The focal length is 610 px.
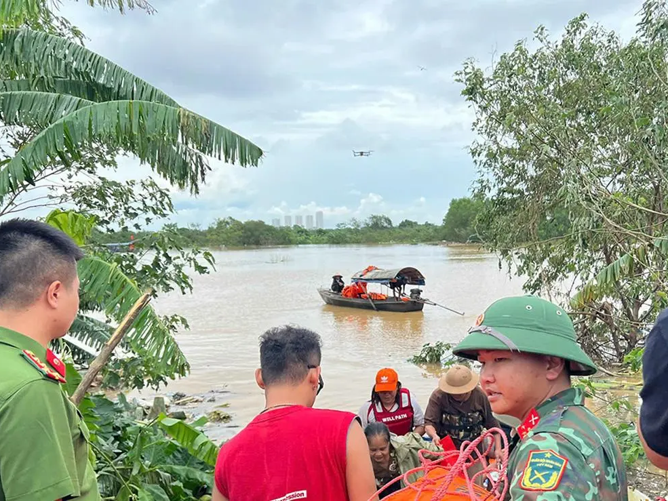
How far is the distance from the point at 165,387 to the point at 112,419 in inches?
346

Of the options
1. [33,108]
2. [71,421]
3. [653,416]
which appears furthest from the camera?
[33,108]

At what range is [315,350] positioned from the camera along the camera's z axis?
245 cm

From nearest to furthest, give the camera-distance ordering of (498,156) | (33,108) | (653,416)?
(653,416)
(33,108)
(498,156)

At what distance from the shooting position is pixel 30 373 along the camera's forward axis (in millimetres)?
1906

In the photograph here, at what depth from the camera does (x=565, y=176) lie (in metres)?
8.70

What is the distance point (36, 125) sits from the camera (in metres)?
6.22

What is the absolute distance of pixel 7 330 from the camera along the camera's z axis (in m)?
2.02

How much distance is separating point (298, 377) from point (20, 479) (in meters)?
0.96

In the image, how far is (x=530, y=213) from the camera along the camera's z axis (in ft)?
41.5

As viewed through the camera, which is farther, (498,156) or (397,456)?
(498,156)

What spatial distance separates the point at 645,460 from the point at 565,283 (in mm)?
8001

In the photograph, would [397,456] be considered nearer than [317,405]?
Yes

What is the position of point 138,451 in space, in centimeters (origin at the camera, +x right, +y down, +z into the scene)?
(-135, 139, 429)

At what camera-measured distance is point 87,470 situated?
2104 mm

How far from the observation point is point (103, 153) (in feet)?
30.7

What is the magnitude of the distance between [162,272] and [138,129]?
336cm

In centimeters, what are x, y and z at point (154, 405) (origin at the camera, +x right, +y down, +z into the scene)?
(-256, 223, 888)

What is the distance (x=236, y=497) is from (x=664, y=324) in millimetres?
1668

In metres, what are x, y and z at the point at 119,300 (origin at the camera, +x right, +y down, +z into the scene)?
(-1.89, 0.44, 5.48)

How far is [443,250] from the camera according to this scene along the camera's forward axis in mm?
69778

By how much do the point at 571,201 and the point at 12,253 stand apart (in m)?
7.80

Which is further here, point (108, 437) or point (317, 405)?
point (317, 405)
